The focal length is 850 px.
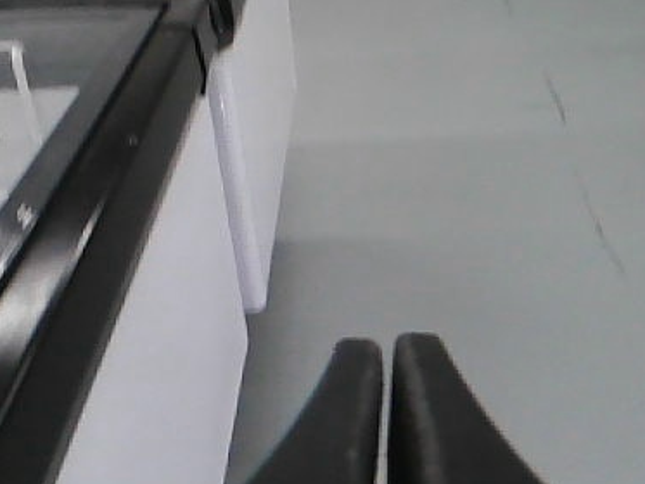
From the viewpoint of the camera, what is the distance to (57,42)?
85.7 cm

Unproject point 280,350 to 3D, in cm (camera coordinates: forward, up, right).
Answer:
(165.0, -20.4, -7.8)

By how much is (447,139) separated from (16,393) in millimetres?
1946

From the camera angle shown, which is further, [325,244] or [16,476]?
[325,244]

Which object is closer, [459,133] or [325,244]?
[325,244]

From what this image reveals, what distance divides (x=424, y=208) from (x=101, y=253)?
1.506 m

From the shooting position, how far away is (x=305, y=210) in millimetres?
2048

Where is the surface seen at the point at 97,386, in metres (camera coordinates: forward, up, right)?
(0.580, -0.093, -0.145)

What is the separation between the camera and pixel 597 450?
139.1 cm

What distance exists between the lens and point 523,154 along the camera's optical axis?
7.201 ft

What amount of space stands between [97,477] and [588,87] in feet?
7.309

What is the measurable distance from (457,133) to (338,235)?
0.568m

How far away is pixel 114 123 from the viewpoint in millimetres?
676

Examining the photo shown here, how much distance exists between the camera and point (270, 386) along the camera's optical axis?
1.573 m

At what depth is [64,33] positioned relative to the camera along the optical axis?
87.4 cm

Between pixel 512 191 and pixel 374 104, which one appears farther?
pixel 374 104

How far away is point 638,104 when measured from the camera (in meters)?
2.379
